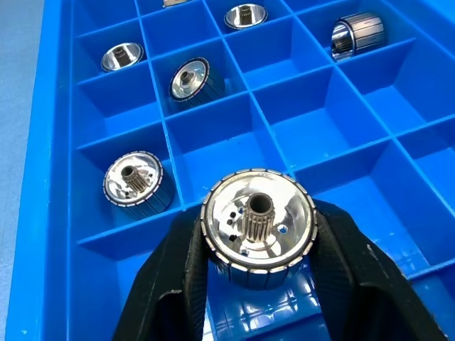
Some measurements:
To push the blue tray at pixel <352, 104> out of the shot without it ever being centred, should the camera turn right or left?
Answer:
left
Is the pixel column number of the blue tray at pixel <352, 104> higher than that of the image's centre column?
Answer:
yes
